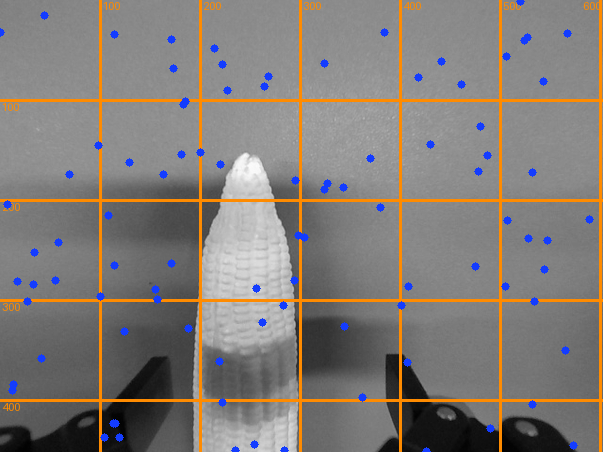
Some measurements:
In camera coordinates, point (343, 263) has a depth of 7.4 inches.
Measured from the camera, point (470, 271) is 7.5 inches away.
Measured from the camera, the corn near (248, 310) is 6.0 inches away.
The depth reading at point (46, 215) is 7.1 inches.
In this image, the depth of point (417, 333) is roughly 7.7 inches.
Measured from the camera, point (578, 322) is 7.8 inches away.
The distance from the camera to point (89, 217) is 7.1 inches.
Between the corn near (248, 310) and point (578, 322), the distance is 7.1 inches.
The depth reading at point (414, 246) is 7.4 inches.
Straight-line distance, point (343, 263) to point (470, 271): 2.7 inches.
